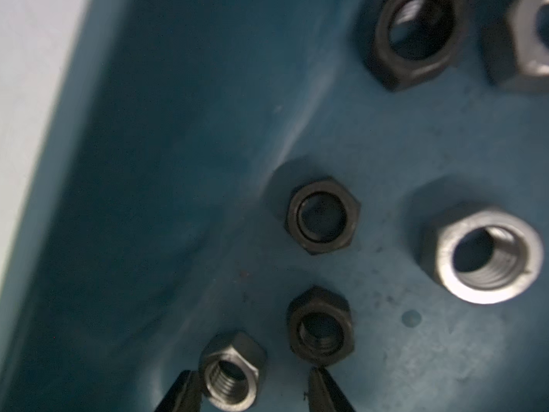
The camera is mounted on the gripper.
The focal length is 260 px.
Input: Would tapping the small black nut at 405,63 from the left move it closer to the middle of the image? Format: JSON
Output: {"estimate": "no"}
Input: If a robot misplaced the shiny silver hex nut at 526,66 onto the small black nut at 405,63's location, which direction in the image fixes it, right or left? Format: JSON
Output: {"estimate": "right"}
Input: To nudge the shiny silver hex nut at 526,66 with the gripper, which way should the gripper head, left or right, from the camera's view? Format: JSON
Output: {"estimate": "right"}
